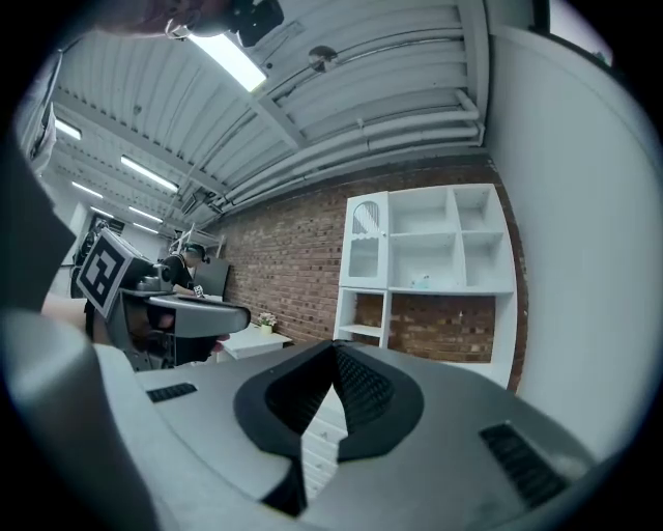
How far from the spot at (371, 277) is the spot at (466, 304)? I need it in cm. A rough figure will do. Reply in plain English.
It comes to 70 centimeters.
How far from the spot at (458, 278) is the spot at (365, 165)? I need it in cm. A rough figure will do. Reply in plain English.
It comes to 143 centimeters.
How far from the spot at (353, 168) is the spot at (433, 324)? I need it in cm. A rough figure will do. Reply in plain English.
It comes to 167 centimeters.
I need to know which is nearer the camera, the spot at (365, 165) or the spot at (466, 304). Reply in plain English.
The nearer one is the spot at (466, 304).
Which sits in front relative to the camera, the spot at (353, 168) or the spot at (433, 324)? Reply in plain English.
The spot at (433, 324) is closer to the camera.
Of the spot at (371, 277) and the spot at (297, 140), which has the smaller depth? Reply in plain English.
The spot at (371, 277) is closer.
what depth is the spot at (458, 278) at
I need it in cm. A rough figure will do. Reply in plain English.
It's about 72 centimeters away.
